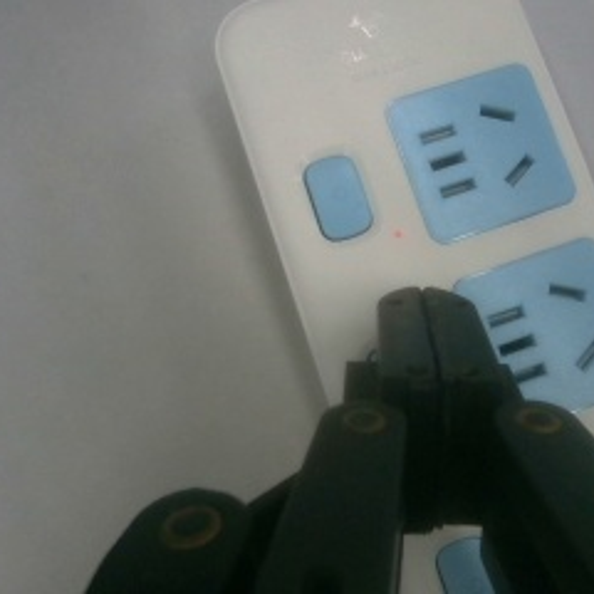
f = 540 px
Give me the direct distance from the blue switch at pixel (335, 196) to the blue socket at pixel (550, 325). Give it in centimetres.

5.3

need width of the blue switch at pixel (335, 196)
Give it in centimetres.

1.2

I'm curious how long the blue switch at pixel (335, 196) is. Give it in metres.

0.018

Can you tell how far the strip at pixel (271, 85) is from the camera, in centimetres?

11.7

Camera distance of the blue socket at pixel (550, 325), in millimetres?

113

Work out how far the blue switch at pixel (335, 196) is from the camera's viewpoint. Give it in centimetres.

11.5

